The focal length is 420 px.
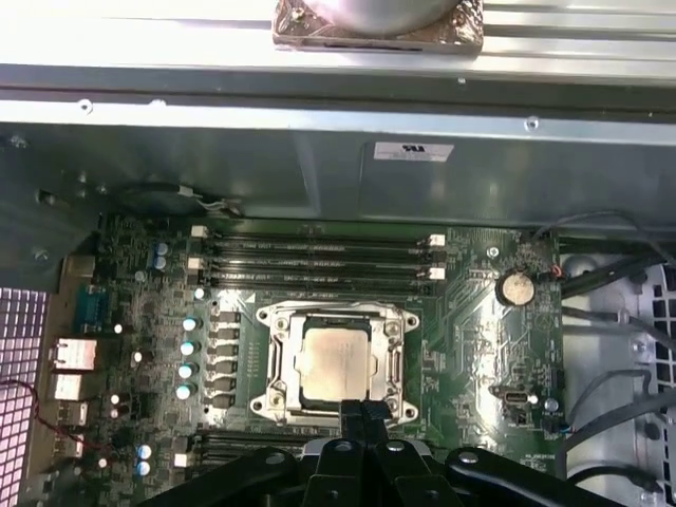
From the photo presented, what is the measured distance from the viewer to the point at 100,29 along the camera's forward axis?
0.429 feet

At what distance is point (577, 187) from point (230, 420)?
0.236 metres

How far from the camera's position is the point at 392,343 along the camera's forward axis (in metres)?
0.264

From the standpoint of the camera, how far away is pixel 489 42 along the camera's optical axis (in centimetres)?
13.2

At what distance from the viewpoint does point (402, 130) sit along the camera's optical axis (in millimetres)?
129

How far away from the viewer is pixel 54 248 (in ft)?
0.703

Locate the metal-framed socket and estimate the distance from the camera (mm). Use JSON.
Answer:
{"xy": [276, 364], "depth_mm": 263}

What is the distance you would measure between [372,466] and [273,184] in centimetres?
14.5

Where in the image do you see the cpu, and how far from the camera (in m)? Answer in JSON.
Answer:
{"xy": [333, 358], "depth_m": 0.259}

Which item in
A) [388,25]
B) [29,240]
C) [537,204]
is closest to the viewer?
[388,25]

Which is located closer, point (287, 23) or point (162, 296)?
point (287, 23)

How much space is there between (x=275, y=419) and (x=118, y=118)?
19.7 cm

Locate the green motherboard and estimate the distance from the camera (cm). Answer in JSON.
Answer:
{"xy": [498, 349], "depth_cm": 26.7}

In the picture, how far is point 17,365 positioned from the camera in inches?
8.52

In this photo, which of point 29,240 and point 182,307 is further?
point 182,307

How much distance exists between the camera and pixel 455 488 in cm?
10.6

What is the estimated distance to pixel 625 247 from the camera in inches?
11.37

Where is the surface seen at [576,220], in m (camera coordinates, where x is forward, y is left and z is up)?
(0.259, -0.150, 0.025)

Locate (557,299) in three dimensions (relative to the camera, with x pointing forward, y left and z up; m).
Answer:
(0.272, -0.144, -0.026)

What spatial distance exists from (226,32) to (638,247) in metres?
0.296
